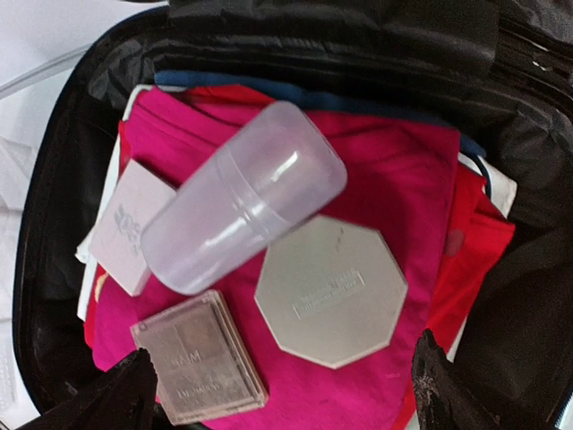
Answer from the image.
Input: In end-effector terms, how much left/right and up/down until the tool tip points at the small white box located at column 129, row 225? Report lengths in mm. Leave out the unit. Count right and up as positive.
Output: (-96, 4)
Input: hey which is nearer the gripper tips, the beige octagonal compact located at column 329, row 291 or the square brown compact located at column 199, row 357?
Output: beige octagonal compact
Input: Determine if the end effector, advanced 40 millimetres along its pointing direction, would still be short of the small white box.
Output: Yes
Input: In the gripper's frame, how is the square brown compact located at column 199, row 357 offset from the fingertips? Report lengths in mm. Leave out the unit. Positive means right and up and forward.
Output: (-45, -49, 41)
